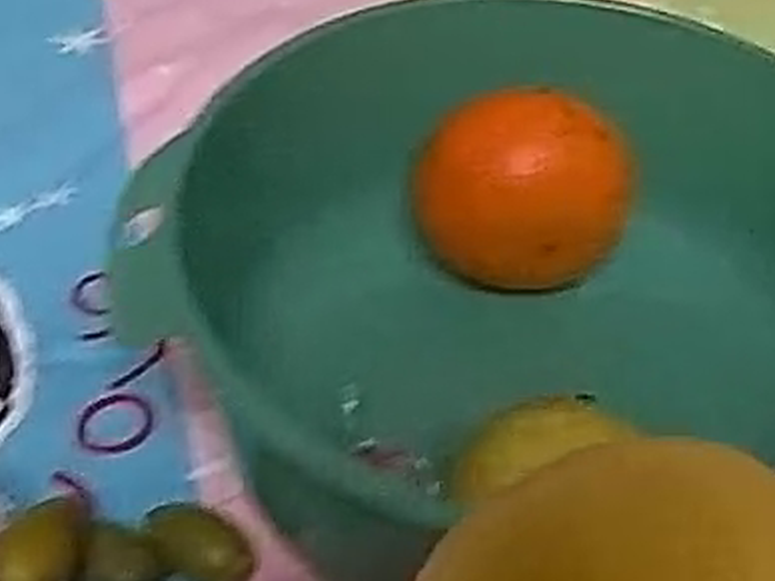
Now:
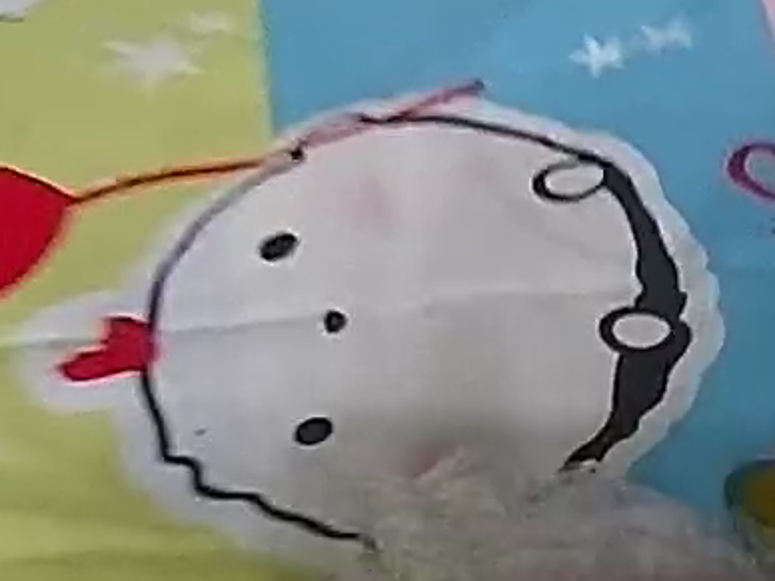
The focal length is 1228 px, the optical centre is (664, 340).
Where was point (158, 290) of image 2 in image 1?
out of view
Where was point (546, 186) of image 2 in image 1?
out of view
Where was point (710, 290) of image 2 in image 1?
[31, 380]
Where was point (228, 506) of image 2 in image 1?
out of view
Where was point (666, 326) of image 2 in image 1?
out of view
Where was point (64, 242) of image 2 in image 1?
out of view
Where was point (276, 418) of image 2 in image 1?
out of view
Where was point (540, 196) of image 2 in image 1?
out of view
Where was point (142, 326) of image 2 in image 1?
out of view
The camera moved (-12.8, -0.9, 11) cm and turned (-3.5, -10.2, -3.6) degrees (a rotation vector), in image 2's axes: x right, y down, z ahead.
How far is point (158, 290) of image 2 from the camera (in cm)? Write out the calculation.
In image 1: out of view, so can't triangulate
Depth by eye ≈ 21.1 cm
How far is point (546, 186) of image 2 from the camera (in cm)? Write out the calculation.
In image 1: out of view, so can't triangulate
Depth by eye ≈ 24.3 cm
